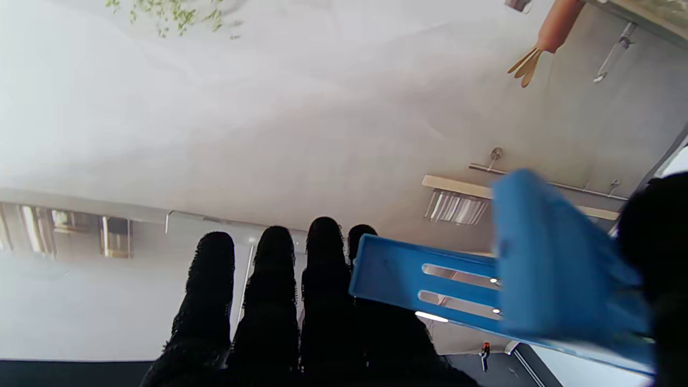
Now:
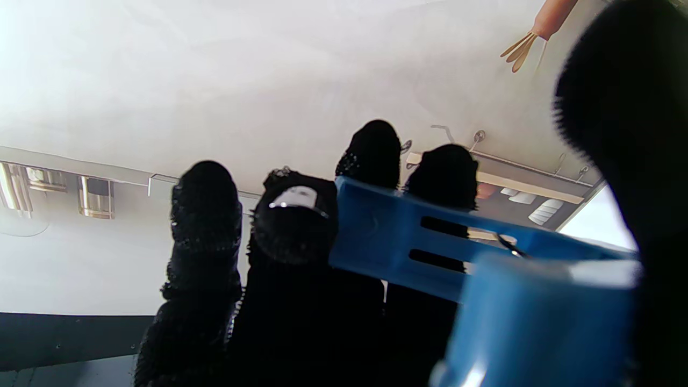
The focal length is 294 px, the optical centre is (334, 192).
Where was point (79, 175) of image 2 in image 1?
[100, 215]
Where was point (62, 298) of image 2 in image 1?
[80, 343]
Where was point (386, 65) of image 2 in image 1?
[392, 90]
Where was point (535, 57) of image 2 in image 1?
[544, 69]
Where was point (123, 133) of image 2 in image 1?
[142, 172]
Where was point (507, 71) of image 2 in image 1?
[516, 86]
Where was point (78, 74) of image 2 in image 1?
[100, 119]
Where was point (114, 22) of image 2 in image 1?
[133, 69]
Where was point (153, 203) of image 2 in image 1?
[170, 241]
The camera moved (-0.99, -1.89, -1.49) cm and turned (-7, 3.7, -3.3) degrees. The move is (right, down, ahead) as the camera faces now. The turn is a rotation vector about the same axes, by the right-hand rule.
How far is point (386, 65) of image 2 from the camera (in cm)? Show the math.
In image 1: (392, 90)
Lens distortion: small
With the camera's turn undone = (392, 90) rotated by (7, -3.7, 3.3) degrees = (382, 52)
Shift in y = 52 - 65 = -13 px
Pixels from centre = 52 - 192 = -140 px
Depth = (focal length × move down - pixels from centre × move ahead) / shift = (294 × (-1.89) - (-140) × (-1.49)) / (-13) = (-555.66 - 208.6) / (-13) = -764.26 / (-13) = 58.8 cm
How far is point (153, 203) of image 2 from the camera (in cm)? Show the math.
In image 1: (170, 241)
Lens distortion: small
With the camera's turn undone = (170, 241) rotated by (7, -3.7, 3.3) degrees = (145, 196)
Shift in x = 145 - 153 = -8 px, too small to triangulate
Depth by eye ≈ 67.8 cm
